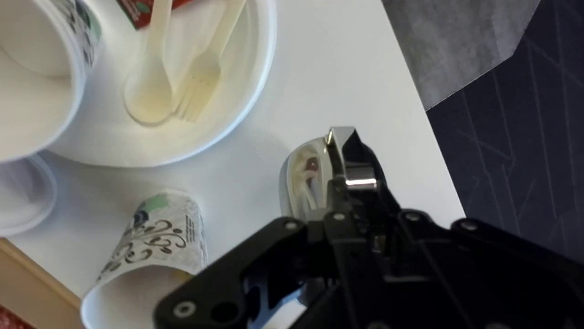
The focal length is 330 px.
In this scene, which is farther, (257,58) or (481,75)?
(481,75)

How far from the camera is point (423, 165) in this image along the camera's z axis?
36.5cm

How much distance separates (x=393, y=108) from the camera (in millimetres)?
324

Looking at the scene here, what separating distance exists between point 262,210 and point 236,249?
24.1 cm

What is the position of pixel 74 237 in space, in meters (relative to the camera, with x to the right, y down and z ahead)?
(-0.209, 0.068, 0.319)

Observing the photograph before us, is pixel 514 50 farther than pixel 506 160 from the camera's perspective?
No

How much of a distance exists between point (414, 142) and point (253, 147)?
0.167 metres

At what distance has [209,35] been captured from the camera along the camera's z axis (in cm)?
25.0

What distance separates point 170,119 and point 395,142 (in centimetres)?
21.7

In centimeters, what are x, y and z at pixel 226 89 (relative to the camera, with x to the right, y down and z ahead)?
(-5.4, -6.1, 26.8)

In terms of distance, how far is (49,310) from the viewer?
323 mm

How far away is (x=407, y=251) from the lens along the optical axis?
4.28 inches

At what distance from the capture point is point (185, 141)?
278 mm

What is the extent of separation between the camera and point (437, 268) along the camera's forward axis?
0.298 feet

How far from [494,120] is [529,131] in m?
0.210

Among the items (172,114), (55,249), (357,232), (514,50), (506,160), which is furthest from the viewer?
(506,160)

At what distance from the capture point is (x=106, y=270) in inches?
8.78

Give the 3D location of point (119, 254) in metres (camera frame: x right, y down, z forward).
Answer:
(-0.122, 0.062, 0.234)

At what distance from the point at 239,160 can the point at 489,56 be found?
133.0 centimetres

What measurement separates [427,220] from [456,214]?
0.326 meters

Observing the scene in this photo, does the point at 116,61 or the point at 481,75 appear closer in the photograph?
the point at 116,61

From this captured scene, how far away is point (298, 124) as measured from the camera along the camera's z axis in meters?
0.310

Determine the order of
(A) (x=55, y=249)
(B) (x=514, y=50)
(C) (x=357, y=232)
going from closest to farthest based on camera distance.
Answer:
1. (C) (x=357, y=232)
2. (A) (x=55, y=249)
3. (B) (x=514, y=50)
